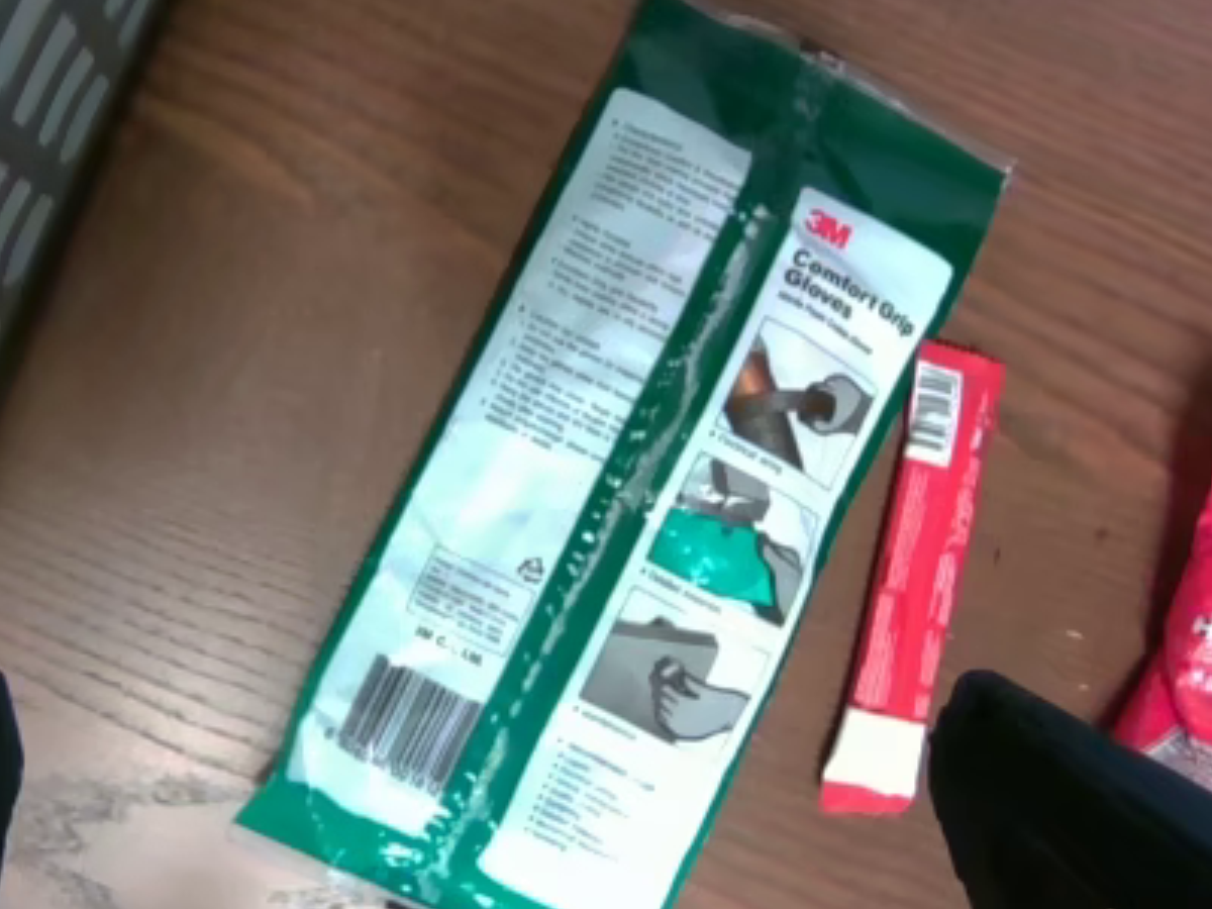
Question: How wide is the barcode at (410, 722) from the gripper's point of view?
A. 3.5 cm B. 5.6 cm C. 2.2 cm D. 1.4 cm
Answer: A.

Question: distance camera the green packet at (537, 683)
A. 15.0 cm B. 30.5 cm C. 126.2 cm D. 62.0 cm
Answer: B.

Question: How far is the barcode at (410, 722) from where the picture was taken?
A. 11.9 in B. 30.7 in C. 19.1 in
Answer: A.

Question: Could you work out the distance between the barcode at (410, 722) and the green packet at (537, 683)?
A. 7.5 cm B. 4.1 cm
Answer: B.

